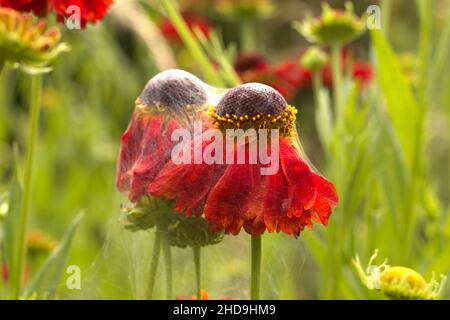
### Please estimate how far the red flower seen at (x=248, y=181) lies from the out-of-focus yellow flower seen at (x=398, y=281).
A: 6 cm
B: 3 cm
A

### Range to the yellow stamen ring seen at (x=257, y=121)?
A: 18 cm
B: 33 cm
B

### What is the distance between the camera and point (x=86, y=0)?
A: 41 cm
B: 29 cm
A

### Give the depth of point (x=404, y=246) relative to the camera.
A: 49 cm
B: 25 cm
A

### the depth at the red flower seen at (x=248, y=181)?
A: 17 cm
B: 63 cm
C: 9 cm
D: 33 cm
D

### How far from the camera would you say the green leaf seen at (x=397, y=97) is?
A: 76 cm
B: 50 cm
B

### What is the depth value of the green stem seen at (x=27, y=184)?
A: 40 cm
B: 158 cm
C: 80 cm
A

